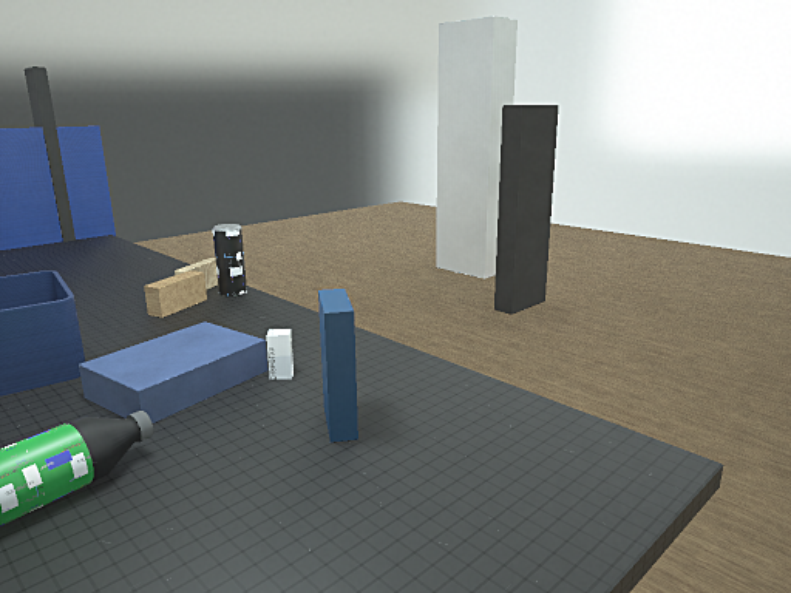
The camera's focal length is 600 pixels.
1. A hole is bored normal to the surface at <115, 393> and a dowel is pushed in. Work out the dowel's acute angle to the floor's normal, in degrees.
90 degrees
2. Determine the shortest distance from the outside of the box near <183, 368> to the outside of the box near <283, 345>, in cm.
1.0 cm
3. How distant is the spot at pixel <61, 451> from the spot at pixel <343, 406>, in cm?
26.5 cm
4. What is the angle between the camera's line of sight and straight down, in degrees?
73 degrees
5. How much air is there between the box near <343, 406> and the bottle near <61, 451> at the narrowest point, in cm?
17.9 cm
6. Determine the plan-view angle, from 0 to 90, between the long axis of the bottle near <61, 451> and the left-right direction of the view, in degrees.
52 degrees
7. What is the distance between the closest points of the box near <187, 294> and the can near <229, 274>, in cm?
2.8 cm
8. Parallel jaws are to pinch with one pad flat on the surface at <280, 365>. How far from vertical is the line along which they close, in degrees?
90 degrees
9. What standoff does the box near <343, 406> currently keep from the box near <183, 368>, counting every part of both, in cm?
13.6 cm
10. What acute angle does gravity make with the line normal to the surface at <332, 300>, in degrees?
0 degrees
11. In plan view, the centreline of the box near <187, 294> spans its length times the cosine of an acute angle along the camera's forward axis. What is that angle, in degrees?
25 degrees
